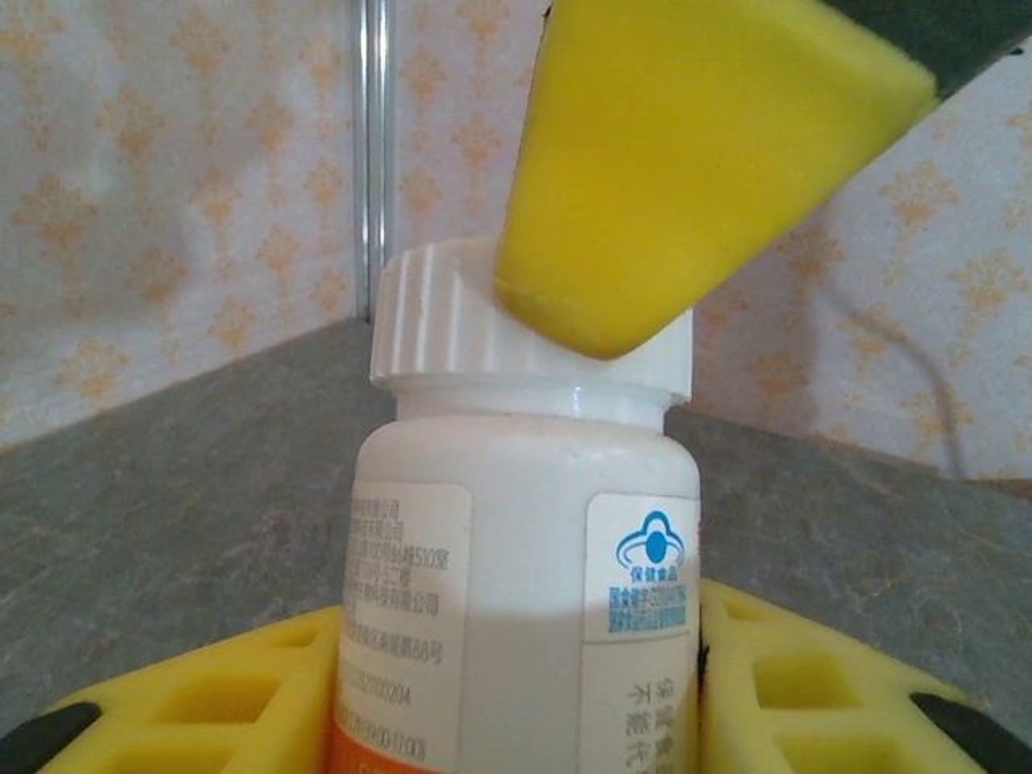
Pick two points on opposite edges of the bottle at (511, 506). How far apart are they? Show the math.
Actual span ~ 4.0 cm
Opposite edges: (352, 504), (699, 509)
Apparent span = sqrt((699 - 352)**2 + (509 - 504)**2) = 347 px
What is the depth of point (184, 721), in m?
0.064
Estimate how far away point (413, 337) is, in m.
0.071
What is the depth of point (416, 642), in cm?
6.3
